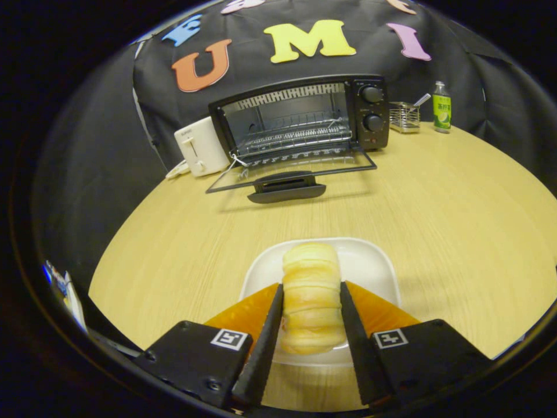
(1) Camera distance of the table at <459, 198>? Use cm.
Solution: 17.1 centimeters.
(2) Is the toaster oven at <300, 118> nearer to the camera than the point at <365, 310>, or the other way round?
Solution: The point at <365, 310>.
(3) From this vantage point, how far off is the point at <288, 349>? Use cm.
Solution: 9.5 centimeters.
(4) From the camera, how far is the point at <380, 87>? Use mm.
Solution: 222 millimeters.
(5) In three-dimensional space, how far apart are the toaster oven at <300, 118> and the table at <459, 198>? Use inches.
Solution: 17.9 inches.
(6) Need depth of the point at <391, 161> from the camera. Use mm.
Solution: 293 millimeters.
